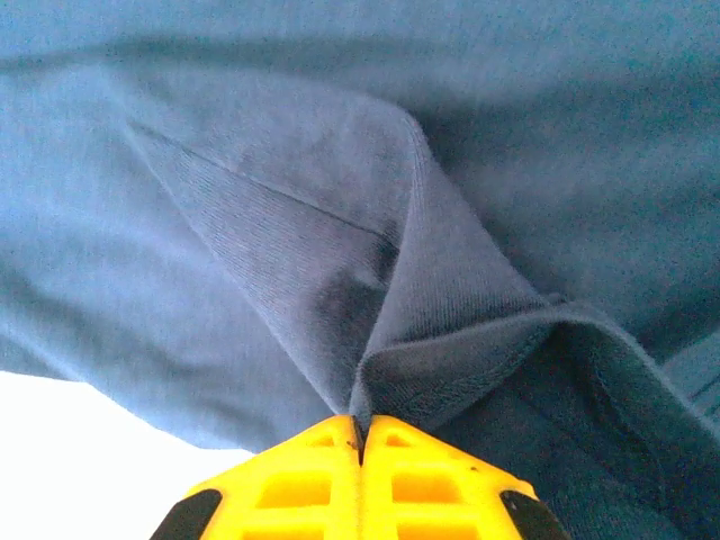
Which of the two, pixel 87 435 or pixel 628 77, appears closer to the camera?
pixel 628 77

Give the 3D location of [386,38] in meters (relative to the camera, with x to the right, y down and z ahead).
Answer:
(0.007, -0.059, 0.110)

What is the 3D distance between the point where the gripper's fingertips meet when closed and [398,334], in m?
0.024

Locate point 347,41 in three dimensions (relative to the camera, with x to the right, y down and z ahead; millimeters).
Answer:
(-3, -60, 112)

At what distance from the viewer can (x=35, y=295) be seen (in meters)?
0.147

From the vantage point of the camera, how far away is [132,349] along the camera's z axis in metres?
0.143

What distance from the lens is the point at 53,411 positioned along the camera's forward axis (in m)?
0.175

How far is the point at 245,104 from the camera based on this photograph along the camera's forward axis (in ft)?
0.401

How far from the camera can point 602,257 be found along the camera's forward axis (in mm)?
107

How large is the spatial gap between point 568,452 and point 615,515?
17mm

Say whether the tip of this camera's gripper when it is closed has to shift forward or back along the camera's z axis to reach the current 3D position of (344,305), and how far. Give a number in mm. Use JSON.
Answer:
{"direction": "forward", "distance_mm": 26}

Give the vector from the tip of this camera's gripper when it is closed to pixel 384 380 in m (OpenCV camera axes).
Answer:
(0.005, -0.011, 0.010)

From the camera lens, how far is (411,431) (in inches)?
3.29

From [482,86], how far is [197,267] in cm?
9.6

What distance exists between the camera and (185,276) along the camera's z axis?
138mm

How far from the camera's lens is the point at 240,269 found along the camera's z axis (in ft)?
0.411

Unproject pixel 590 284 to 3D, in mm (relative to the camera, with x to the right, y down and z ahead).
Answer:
(57, 2, 109)

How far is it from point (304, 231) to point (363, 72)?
0.044 meters

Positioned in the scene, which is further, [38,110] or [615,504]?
[38,110]

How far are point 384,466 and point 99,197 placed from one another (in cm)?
12.2

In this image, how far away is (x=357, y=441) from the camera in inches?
3.13

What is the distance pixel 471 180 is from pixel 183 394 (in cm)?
10.8

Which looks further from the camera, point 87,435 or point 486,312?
point 87,435

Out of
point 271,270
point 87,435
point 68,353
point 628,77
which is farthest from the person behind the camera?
point 87,435

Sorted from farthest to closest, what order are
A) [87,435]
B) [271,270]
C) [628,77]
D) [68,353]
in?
[87,435] > [68,353] > [271,270] > [628,77]

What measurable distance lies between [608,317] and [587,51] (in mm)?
61

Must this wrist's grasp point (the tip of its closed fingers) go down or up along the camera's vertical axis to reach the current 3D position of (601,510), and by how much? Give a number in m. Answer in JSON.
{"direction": "down", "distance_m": 0.022}
